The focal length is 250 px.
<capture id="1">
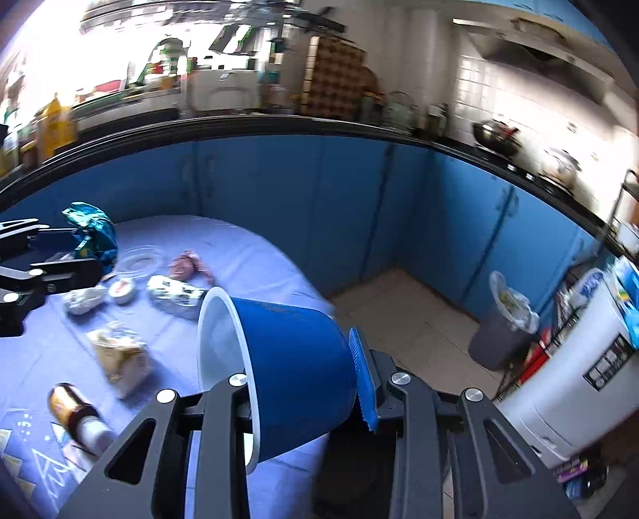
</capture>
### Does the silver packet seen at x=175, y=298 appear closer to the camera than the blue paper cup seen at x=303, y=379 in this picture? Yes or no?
no

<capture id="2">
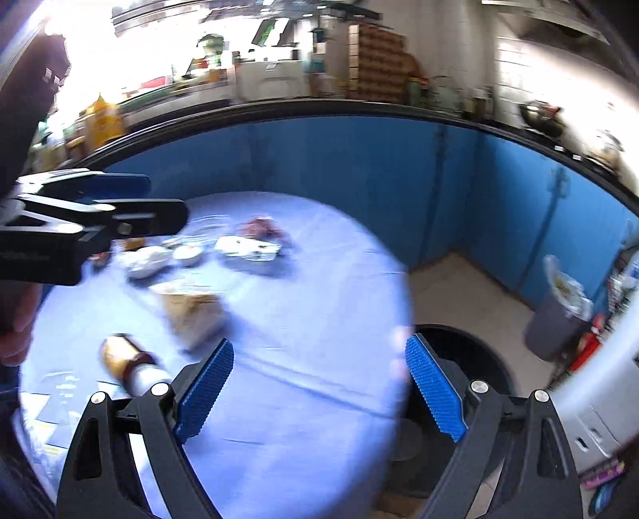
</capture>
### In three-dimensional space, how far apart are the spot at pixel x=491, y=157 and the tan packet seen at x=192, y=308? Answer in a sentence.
The distance is about 51.6 inches.

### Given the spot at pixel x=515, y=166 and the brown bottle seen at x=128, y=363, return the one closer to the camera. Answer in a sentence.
The brown bottle seen at x=128, y=363 is nearer.

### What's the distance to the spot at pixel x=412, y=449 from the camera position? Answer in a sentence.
I'd estimate 12.4 inches.

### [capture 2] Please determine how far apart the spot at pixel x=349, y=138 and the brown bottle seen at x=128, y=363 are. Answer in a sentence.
My estimate is 27.8 inches.

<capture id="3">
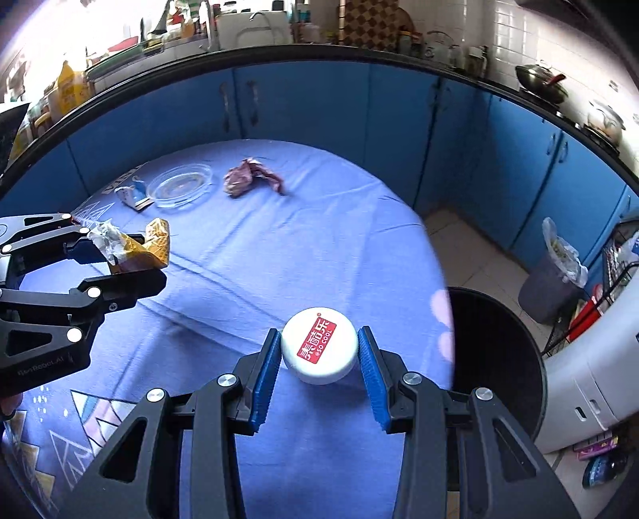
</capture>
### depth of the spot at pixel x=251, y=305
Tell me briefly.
Estimated at 6.2 inches.

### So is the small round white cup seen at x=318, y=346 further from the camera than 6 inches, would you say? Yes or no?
no

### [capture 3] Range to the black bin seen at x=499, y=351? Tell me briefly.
Around 9.6 inches.

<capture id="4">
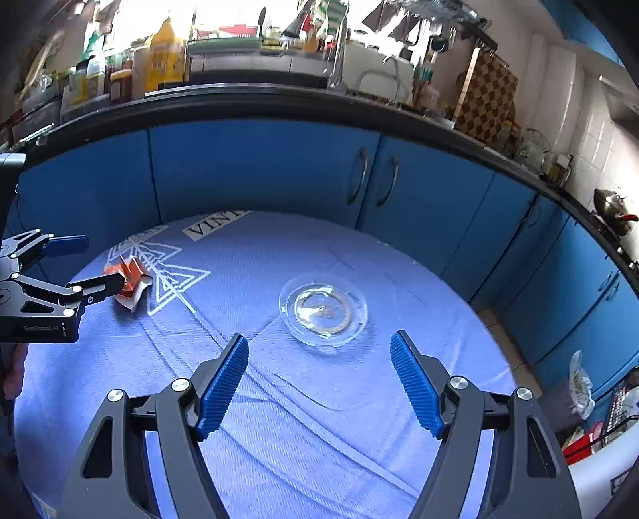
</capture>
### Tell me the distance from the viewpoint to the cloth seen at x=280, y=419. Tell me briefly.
About 6.4 inches from the camera.

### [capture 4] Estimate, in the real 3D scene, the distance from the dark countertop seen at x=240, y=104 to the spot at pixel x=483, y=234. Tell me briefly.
Roughly 29.4 inches.

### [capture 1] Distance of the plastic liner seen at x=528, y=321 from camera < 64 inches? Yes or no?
yes

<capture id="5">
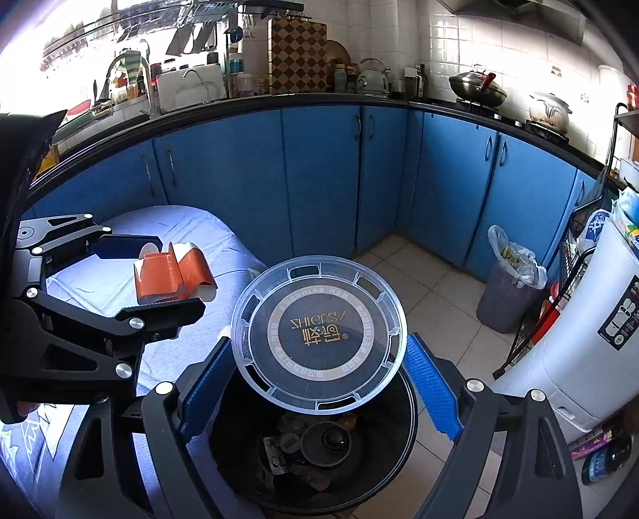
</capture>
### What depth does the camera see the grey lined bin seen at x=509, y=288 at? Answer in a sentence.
It's about 28.3 inches away.

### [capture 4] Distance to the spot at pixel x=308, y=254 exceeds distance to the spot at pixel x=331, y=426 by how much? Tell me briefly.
Just about 5.8 inches.

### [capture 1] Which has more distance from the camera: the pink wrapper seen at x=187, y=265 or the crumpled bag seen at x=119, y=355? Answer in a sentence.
The pink wrapper is the more distant one.

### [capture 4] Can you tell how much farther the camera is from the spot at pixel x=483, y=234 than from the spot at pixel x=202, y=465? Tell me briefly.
Approximately 23.9 inches.

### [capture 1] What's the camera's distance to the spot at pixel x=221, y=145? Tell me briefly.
Depth: 19.4 inches.

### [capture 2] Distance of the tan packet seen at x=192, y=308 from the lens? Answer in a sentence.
The depth is 7.5 inches.

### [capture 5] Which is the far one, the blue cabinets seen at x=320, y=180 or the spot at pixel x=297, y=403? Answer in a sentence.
The blue cabinets seen at x=320, y=180 are more distant.

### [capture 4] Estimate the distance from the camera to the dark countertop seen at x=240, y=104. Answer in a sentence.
The camera is 10.6 inches from the dark countertop seen at x=240, y=104.

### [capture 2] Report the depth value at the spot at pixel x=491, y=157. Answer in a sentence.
The camera is 34.7 inches from the spot at pixel x=491, y=157.

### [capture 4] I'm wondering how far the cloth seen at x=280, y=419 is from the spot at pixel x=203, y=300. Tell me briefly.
5.5 inches or so.

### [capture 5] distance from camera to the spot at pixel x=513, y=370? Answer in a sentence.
The depth is 20.0 inches.

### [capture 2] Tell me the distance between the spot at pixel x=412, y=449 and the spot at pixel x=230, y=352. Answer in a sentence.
That's roughly 15.5 inches.

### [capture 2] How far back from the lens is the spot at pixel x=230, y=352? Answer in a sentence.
I'd estimate 4.2 inches.

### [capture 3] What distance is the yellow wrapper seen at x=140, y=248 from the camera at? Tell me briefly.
Somewhere near 4.0 inches.

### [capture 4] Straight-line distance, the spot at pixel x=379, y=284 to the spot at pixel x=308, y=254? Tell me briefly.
Approximately 3.8 inches.

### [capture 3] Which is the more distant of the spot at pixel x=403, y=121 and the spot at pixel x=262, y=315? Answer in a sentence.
The spot at pixel x=403, y=121 is further.

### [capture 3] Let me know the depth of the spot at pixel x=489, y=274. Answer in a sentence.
The camera is 37.7 inches from the spot at pixel x=489, y=274.

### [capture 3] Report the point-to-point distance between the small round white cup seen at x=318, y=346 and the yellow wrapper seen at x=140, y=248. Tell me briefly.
4.1 inches or so.

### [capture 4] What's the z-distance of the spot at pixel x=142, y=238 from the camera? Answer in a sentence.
That's 10.8 inches.

